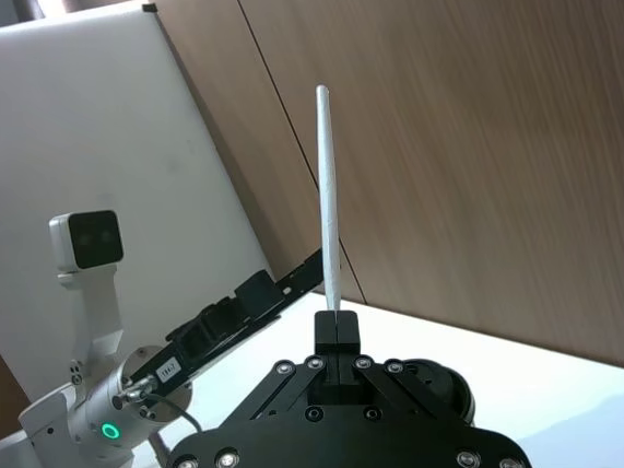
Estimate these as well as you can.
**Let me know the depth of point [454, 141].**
roughly 35.3 cm

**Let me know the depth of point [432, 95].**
roughly 34.8 cm

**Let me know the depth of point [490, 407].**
roughly 36.3 cm

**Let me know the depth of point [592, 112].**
roughly 26.2 cm

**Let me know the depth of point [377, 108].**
roughly 40.2 cm

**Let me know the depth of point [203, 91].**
roughly 68.5 cm

